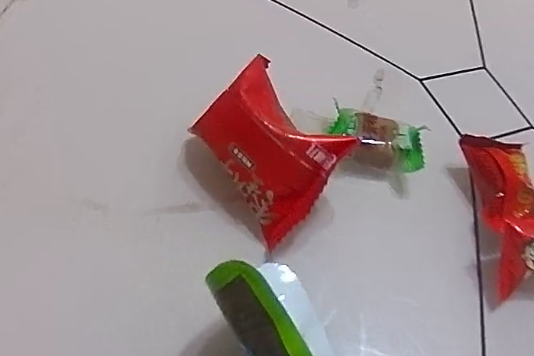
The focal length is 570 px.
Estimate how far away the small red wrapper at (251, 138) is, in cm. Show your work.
Real size ≈ 5.3 cm
Endpoints: (212, 104), (316, 197)
Apparent size = √((316 − 212)² + (197 − 104)²) = 140 px
Depth = focal length × real size / apparent size = 570 × 5.3 / 140 = 21.6 cm
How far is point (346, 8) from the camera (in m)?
0.30
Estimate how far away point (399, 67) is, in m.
0.28
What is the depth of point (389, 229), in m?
0.23
